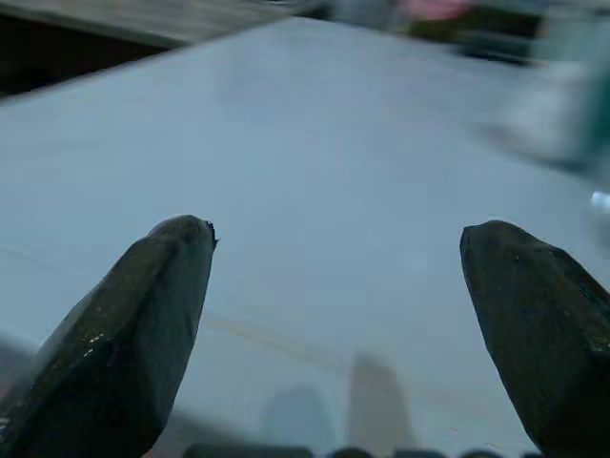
Which one's further back, the surface at (92, 322) or the surface at (301, 385)? -> The surface at (301, 385)
The surface at (487, 239) is how far from the camera? Give it in cm. -> 9.1 centimeters
Which one is more distant from the lens: the surface at (292, 351) or the surface at (549, 433)? -> The surface at (292, 351)
Let me know the depth of the surface at (8, 284). Give it in cm. -> 15.6 centimeters
Quick one: depth of the surface at (257, 367)? Give it in cm. -> 14.3 centimeters
Find the distance between the surface at (257, 367) and the surface at (92, 322). Give it in cm. -> 9.4 centimeters
